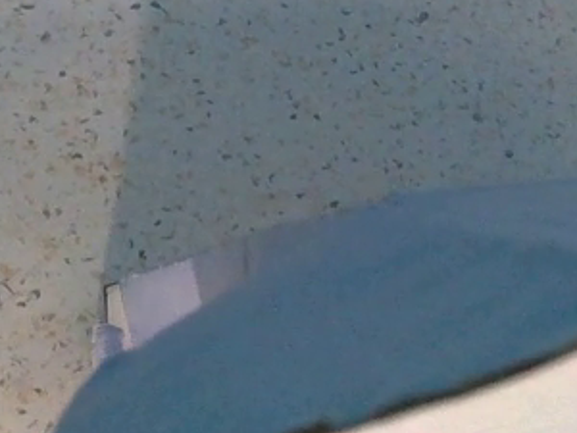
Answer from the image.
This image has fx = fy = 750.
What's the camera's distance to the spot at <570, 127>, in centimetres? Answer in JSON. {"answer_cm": 29.4}
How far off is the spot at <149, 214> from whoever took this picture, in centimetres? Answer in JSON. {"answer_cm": 21.5}
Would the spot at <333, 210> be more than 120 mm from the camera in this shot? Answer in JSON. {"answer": true}
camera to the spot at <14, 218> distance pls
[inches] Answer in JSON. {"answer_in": 7.9}
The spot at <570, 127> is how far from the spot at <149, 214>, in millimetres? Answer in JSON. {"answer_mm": 173}
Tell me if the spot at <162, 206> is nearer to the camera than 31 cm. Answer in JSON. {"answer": true}
